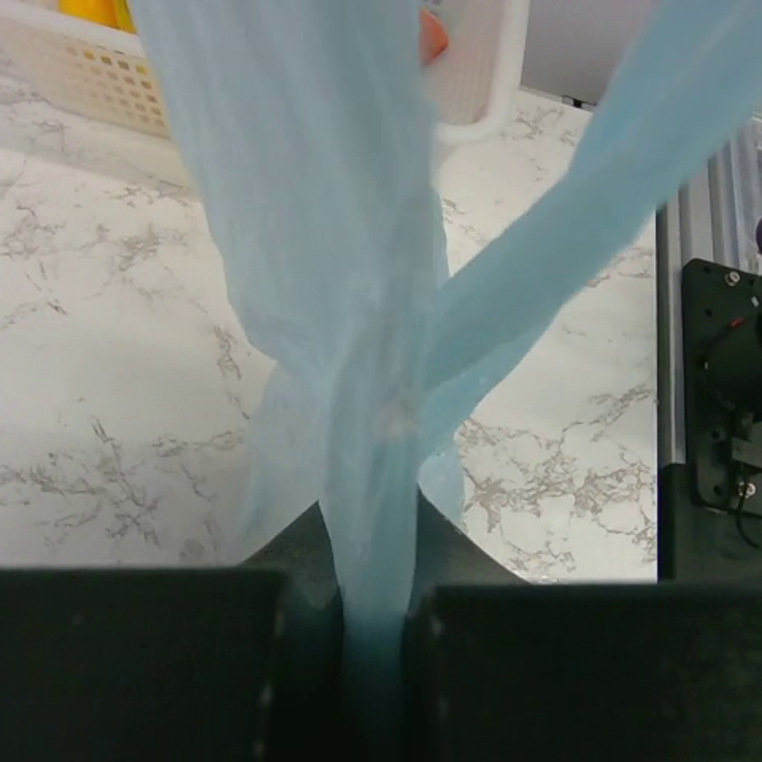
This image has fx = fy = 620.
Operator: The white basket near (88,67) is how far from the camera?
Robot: 37.4 cm
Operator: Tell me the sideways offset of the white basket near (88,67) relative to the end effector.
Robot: left: 17.6 cm
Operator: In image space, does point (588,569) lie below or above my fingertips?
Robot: below
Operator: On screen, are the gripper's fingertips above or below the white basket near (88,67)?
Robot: below
